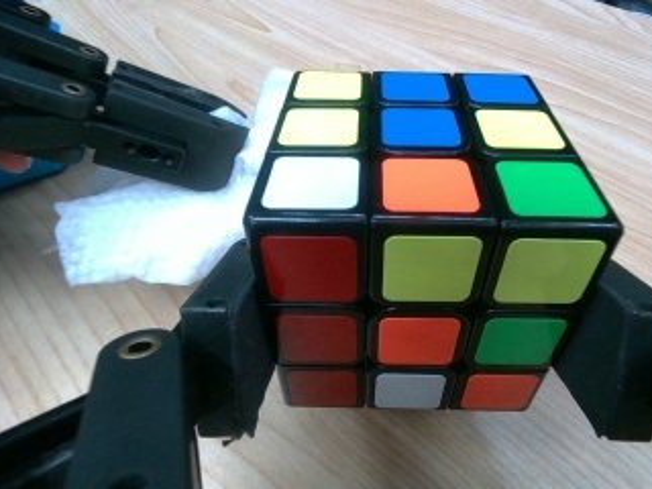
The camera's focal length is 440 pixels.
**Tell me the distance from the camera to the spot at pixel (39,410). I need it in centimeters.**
around 14.1cm

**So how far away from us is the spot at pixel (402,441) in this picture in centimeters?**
around 12.5cm

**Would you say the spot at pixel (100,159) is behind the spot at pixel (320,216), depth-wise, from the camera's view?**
yes

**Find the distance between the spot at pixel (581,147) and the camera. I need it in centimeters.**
around 20.1cm

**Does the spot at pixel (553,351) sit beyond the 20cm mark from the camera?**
no

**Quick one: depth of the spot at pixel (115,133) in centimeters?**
around 12.1cm

